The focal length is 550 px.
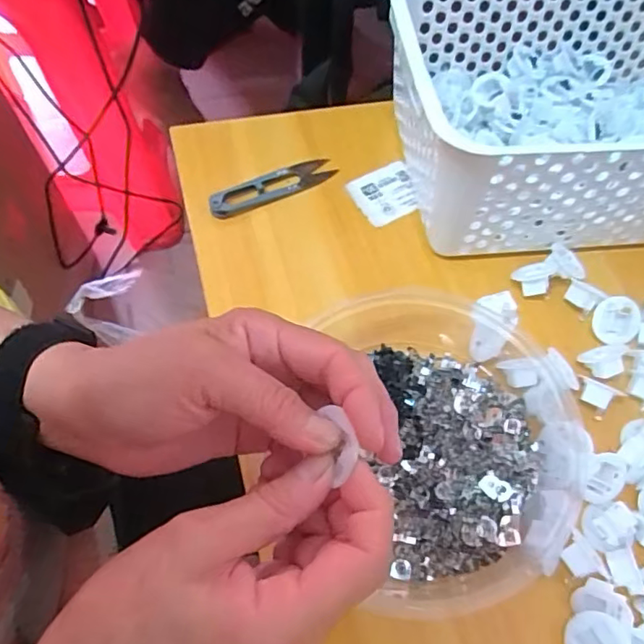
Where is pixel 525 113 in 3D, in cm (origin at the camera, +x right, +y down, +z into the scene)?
(16.6, -16.3, 45.9)

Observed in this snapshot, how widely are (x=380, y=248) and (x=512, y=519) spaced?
0.739 feet

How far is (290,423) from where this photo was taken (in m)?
0.213

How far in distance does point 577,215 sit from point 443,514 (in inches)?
8.86

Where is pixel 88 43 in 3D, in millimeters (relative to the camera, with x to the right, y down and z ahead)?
(-281, -332, 771)

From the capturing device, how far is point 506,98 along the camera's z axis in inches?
17.62

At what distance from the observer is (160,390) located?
0.703 ft

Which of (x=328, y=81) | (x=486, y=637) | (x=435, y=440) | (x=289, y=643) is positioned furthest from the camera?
(x=328, y=81)

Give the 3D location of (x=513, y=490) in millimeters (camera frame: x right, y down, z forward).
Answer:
(113, 100, 305)

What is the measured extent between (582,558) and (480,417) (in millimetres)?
99

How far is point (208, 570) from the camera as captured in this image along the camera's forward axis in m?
0.185

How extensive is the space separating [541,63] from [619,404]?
0.301m

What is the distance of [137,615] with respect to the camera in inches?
7.01

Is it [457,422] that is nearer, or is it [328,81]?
[457,422]

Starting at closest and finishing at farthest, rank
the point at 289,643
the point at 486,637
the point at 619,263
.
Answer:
the point at 289,643, the point at 486,637, the point at 619,263

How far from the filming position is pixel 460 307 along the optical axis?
1.150 ft

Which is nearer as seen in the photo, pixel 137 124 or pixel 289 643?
pixel 289 643

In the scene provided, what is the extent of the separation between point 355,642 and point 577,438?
0.179 metres

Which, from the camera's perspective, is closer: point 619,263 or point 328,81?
point 619,263

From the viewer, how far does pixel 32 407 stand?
0.234 m

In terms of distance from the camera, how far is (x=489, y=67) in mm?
492

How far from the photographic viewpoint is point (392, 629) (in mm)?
278

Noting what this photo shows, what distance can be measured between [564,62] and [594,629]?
17.46 inches
